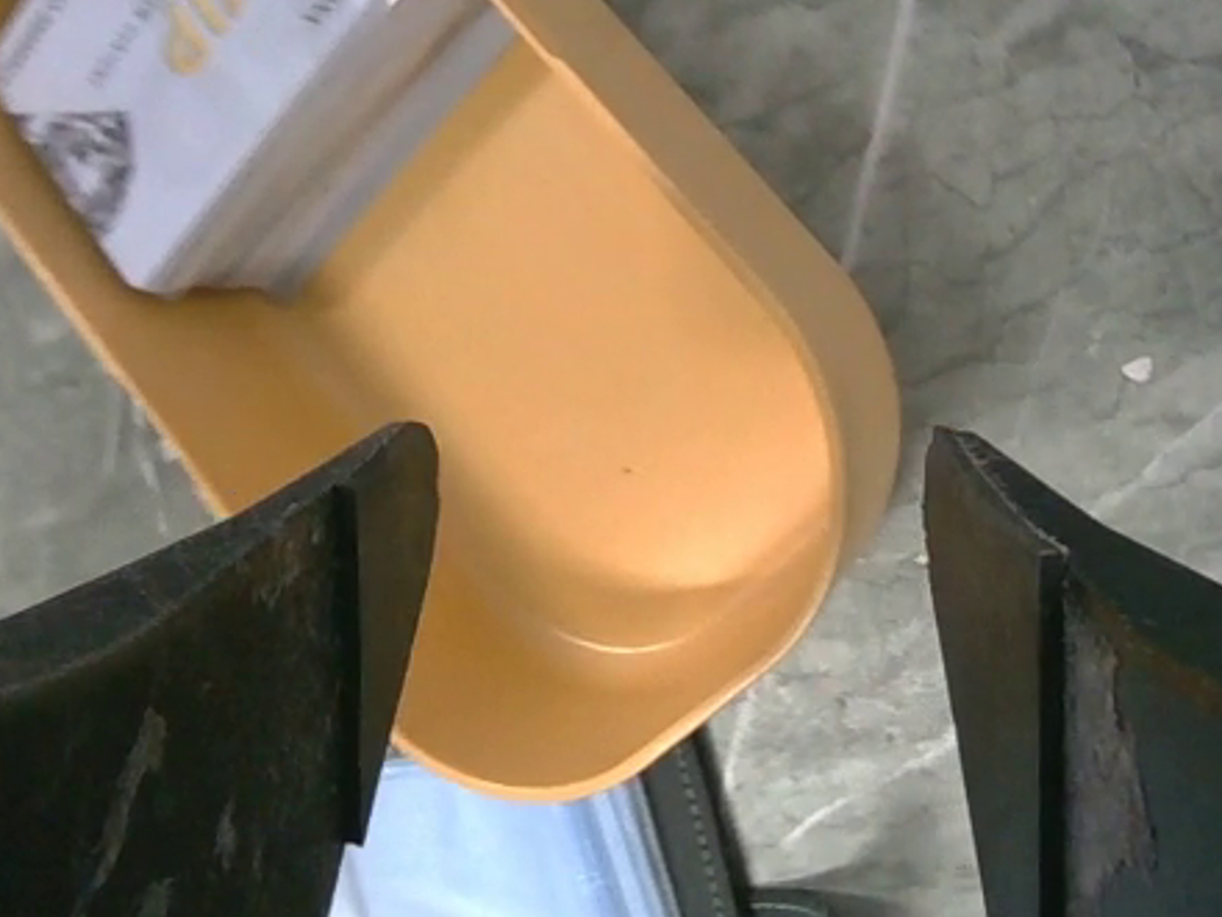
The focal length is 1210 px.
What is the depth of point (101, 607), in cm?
9.1
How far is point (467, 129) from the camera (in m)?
0.219
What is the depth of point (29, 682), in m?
0.073
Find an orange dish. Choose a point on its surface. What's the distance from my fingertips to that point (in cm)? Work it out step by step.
Where the fingertips would meet: at (677, 463), depth ~ 14.9 cm
Orange dish: at (640, 484), depth ~ 21.8 cm
Forward = object depth - fingertip depth = 21.8 - 14.9 = 6.9 cm
Right of the fingertips ~ -0.9 cm
Down from the fingertips ~ 1.3 cm
Straight-line distance = sqrt(forward**2 + right**2 + down**2) = sqrt(6.9**2 + (-0.9)**2 + 1.3**2) = 7.1 cm
